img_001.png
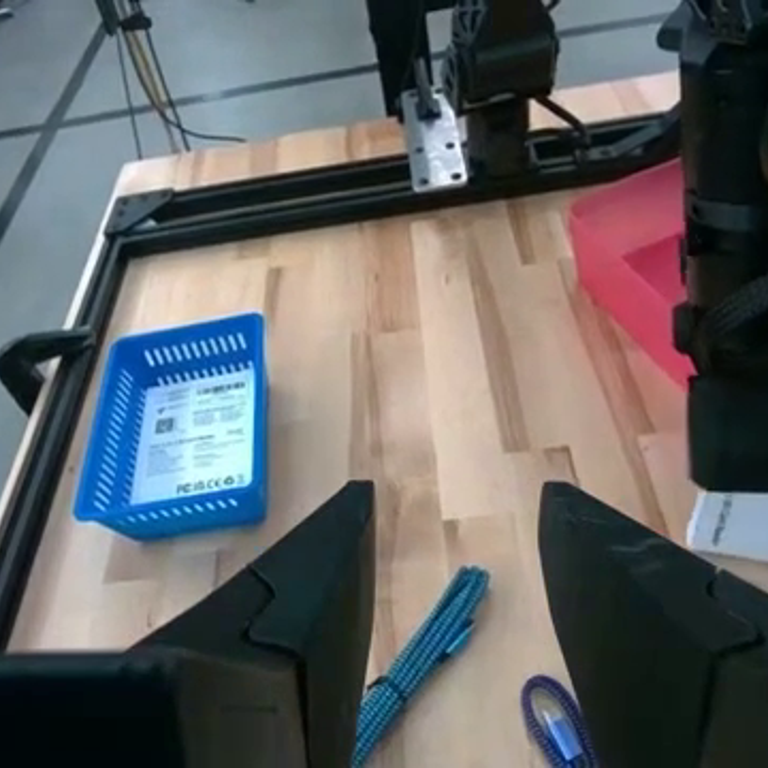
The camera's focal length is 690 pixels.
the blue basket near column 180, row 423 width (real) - 4.7 in
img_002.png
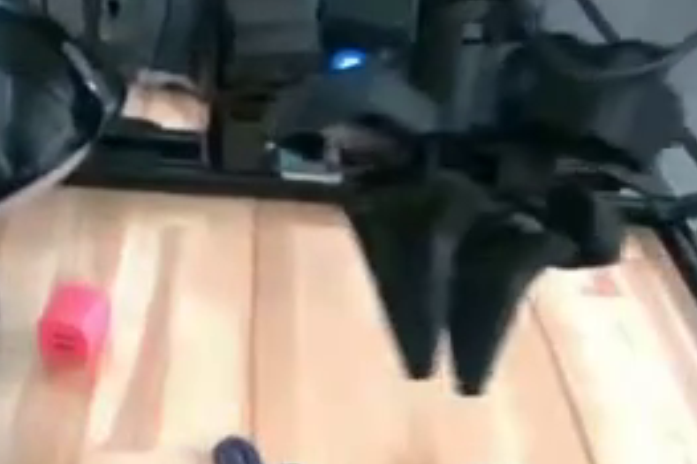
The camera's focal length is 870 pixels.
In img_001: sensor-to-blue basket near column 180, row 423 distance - 19.5 in
